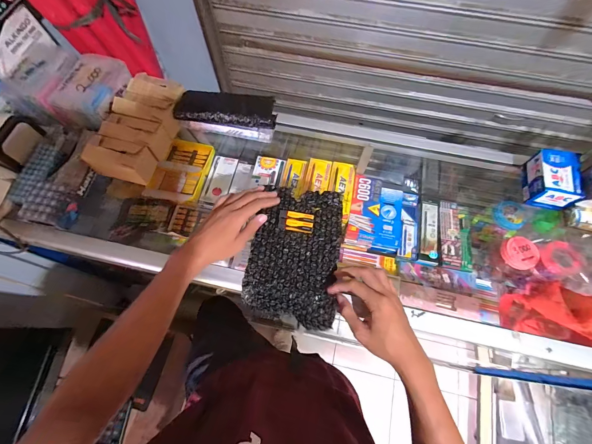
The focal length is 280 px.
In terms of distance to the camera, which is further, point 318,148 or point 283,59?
point 283,59

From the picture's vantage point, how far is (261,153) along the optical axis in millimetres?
751

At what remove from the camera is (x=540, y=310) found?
1.799 feet

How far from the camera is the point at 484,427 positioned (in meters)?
1.131

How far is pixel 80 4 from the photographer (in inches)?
22.11

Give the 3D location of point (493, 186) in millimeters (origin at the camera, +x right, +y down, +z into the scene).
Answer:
(528, -95, 744)

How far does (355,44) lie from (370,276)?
681 millimetres

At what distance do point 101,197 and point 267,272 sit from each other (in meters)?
0.545

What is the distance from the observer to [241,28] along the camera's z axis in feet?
2.604

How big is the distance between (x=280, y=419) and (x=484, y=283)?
580 millimetres

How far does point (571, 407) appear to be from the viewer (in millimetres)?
886

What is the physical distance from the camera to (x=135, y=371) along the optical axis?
1.208 ft

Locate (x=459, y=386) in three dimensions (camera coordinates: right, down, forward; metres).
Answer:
(0.747, 0.752, 1.273)

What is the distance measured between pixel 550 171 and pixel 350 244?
0.397 metres

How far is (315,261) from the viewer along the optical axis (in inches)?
18.40

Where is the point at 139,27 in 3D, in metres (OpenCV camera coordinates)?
(-0.418, -0.518, 0.742)

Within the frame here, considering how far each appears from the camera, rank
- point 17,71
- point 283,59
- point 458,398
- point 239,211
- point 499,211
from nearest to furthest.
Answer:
point 239,211 < point 17,71 < point 499,211 < point 283,59 < point 458,398

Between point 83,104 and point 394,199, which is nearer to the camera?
point 83,104

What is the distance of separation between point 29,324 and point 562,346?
1109mm

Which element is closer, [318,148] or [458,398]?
[318,148]

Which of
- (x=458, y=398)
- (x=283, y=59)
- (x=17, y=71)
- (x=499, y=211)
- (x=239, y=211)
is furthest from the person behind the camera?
(x=458, y=398)

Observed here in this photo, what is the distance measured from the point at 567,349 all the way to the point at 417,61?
0.746 m

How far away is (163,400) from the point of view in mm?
716
